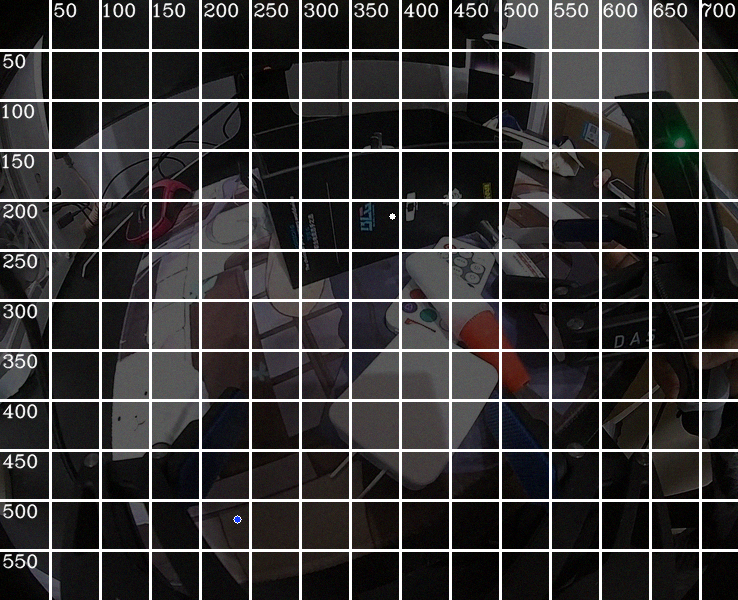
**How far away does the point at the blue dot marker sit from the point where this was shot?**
roughly 8.2 centimeters

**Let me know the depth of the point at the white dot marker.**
roughly 15.8 centimeters

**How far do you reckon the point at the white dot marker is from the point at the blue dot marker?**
roughly 17.2 centimeters

